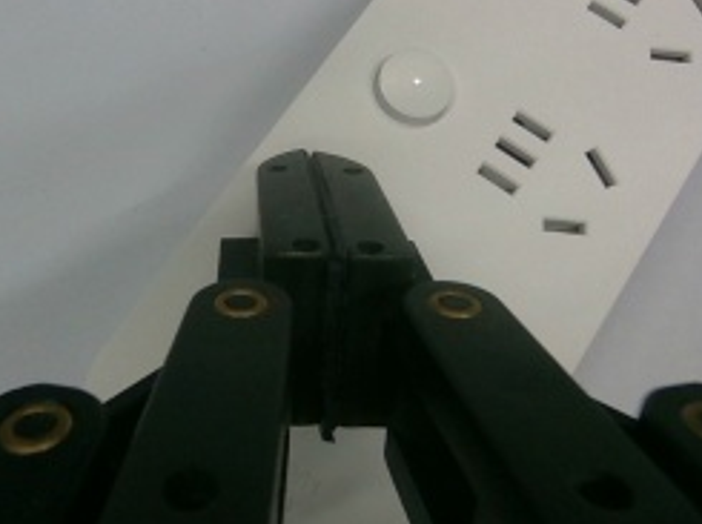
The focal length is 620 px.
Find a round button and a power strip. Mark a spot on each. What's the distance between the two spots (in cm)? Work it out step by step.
Round button: at (416, 84), depth ≈ 12.1 cm
Power strip: at (574, 67), depth ≈ 12.3 cm
Difference across the image ≈ 3.2 cm
Depth difference = 12.3 - 12.1 = 0.2 cm
Distance = sqrt(difference across the image^2 + depth difference^2) = sqrt(3.2^2 + 0.2^2) = 3.2 cm
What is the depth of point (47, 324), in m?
0.138
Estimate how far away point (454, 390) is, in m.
0.062
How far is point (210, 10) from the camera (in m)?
0.156
